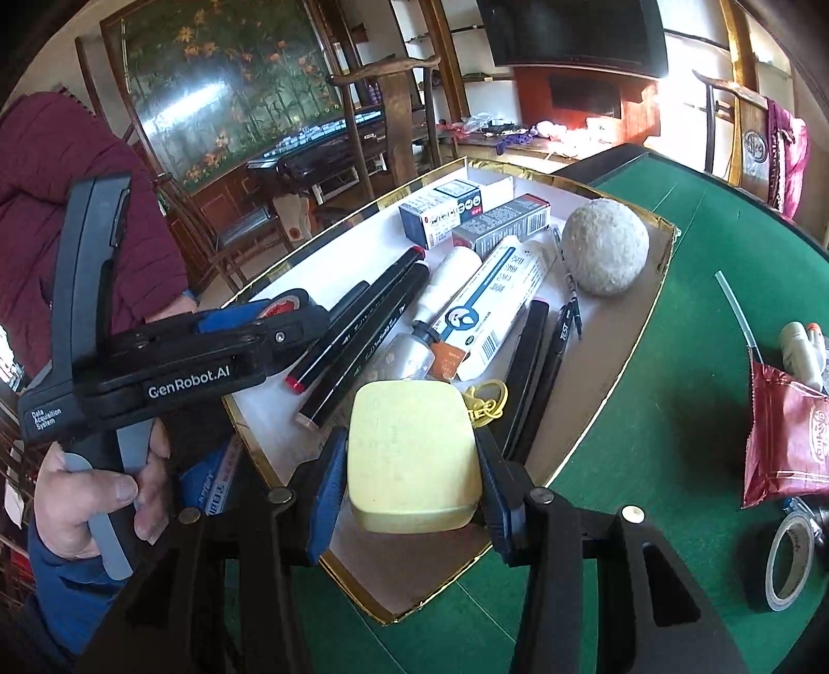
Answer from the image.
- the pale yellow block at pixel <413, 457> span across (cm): 4.2
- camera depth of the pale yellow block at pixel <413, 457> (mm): 101
